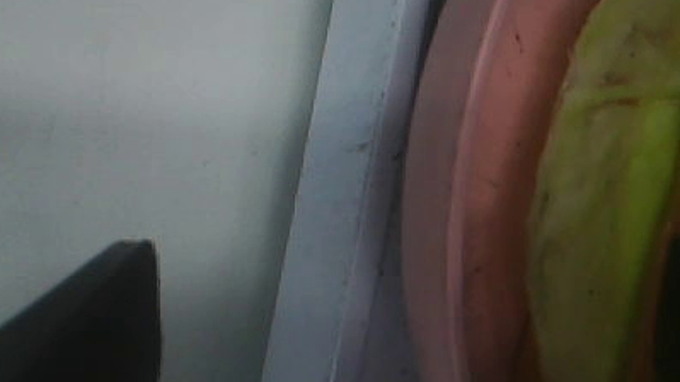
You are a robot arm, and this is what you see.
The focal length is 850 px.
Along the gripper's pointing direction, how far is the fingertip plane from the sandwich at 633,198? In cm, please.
The sandwich at 633,198: 6.6 cm.
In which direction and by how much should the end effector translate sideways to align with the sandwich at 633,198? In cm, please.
Should be 5.1 cm to the right.
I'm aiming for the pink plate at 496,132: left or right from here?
Right for the pink plate at 496,132.
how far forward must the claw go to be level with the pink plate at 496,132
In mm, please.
66 mm or so.
